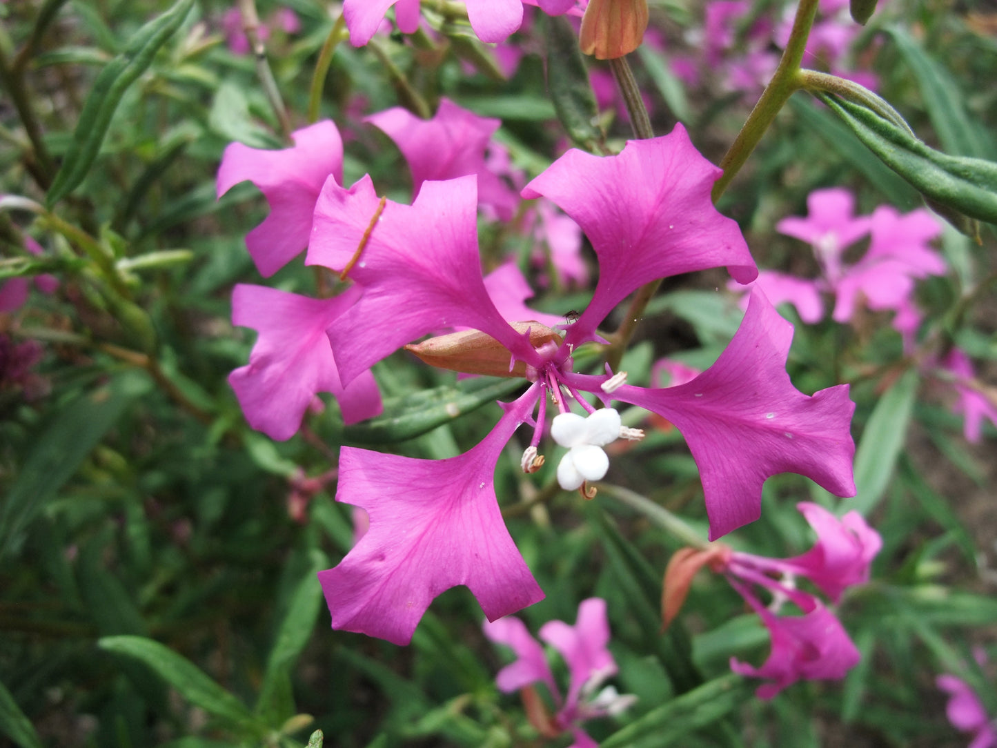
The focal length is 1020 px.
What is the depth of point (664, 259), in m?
0.060
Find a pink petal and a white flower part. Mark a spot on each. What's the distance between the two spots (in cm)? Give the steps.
Pink petal: at (427, 537), depth ≈ 5.9 cm
White flower part: at (584, 445), depth ≈ 6.1 cm
Difference across the image ≈ 1.1 cm
Depth difference = 6.1 - 5.9 = 0.2 cm
Total distance = sqrt(difference across the image^2 + depth difference^2) = sqrt(1.1^2 + 0.2^2) = 1.1 cm
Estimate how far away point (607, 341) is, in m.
0.070
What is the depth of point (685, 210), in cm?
5.8
